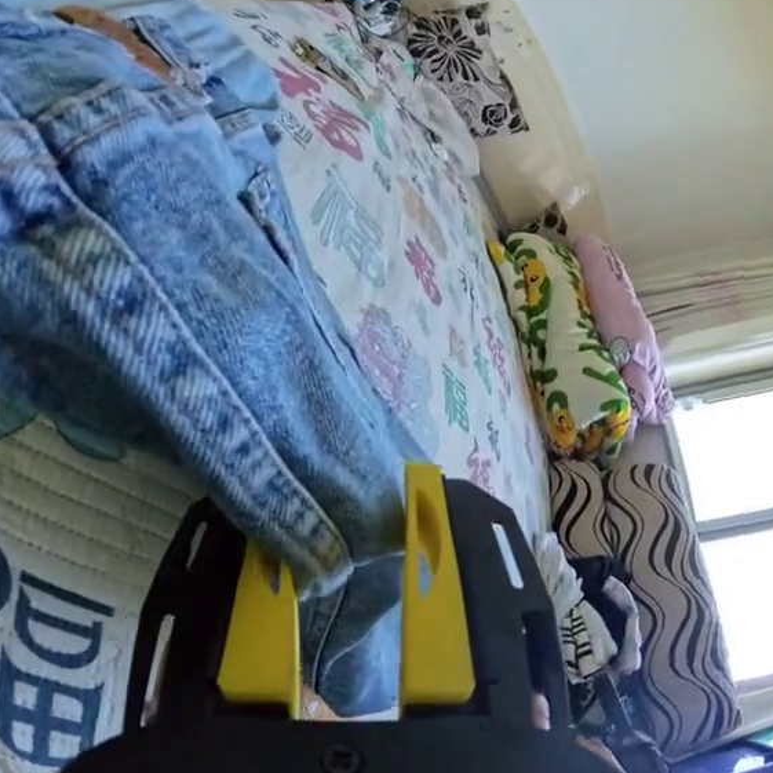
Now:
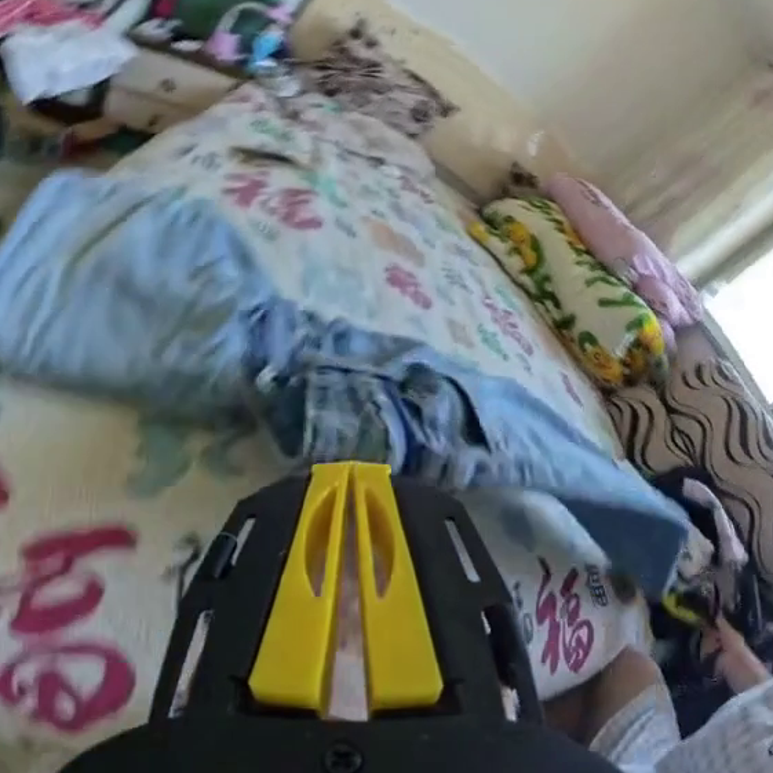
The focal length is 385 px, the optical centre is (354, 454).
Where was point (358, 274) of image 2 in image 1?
[380, 230]
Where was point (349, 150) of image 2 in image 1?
[409, 112]
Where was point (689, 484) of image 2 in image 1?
[613, 579]
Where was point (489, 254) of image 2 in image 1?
[498, 277]
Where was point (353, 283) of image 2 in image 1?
[372, 235]
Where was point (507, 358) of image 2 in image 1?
[490, 392]
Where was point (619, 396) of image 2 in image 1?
[564, 465]
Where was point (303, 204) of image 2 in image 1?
[348, 128]
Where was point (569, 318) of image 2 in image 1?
[549, 373]
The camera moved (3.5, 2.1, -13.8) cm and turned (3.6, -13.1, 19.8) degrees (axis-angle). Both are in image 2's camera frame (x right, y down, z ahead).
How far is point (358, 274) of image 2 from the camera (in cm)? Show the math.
Same point in image 1: (380, 230)
Lens distortion: too large to triangulate
Depth by eye ~ 61.8 cm
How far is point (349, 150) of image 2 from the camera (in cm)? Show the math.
Same point in image 1: (409, 112)
Lens distortion: too large to triangulate
Depth by eye ~ 104.3 cm
